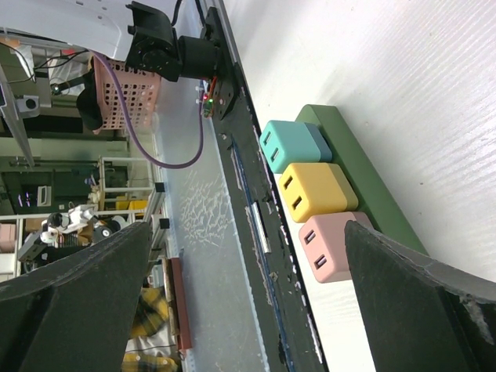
If a box is put right beside the teal plug at column 291, row 145 on its right-hand side in the picture, is it horizontally closer to the dark green power strip at column 368, row 185 than the teal plug at column 291, row 145 is?
yes

If the dark green power strip at column 368, row 185 and the teal plug at column 291, row 145 traded places in a tray, with the teal plug at column 291, row 145 moving to where the dark green power strip at column 368, row 185 is, which way in the image would the teal plug at column 291, row 145 move, left or right?
right

